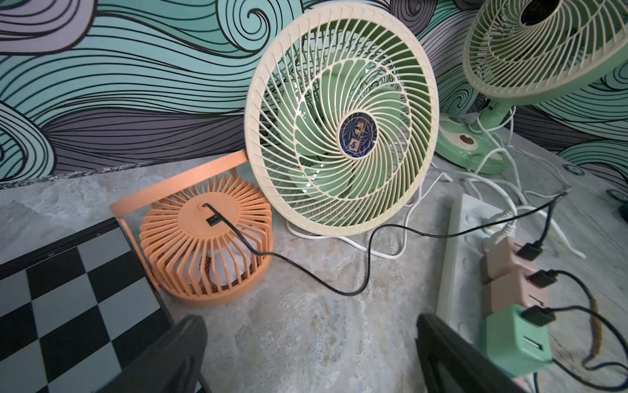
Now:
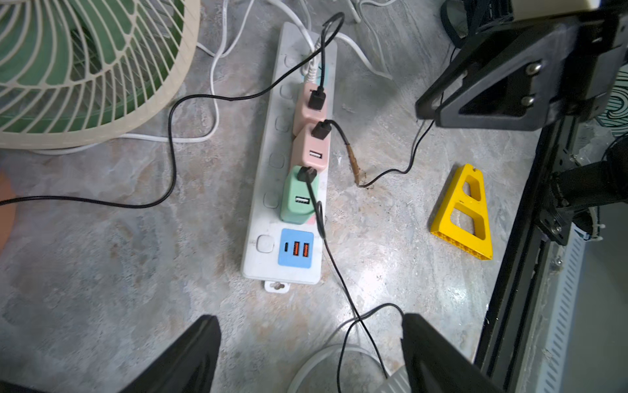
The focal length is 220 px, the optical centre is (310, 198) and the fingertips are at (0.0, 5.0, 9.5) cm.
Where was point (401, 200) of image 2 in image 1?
out of view
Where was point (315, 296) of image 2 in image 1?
out of view
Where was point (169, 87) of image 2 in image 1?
[387, 215]
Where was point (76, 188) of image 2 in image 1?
[302, 262]
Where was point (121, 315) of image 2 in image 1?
[306, 389]
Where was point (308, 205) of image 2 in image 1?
[542, 352]
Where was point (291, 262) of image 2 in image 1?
out of view
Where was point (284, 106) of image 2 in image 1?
[470, 251]
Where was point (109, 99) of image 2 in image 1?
[348, 213]
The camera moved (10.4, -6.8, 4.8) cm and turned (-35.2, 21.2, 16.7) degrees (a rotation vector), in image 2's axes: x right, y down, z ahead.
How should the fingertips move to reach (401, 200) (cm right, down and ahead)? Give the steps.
In image 1: out of view, so can't triangulate
Estimated depth: about 30.4 cm
Right of the camera = (x - centre x) * depth / focal length = (401 - 310) * 30.4 / 220 = 12.6 cm
Down from the camera = (y - centre y) * depth / focal length = (200 - 198) * 30.4 / 220 = 0.3 cm
Offset = (right, down, depth) - fingertips = (12.6, 0.3, 30.4) - (0.0, 5.0, 9.5) = (12.6, -4.7, 20.9) cm
Between the fingers? no
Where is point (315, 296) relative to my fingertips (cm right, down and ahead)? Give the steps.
In image 1: out of view, so can't triangulate
Estimated depth: about 24.1 cm
Right of the camera: about 0.5 cm
Down from the camera: about 10.0 cm
Offset = (right, down, depth) - fingertips = (0.5, 10.0, 24.1) - (0.0, 5.0, 9.5) = (0.5, 5.0, 14.6) cm
Between the fingers? no
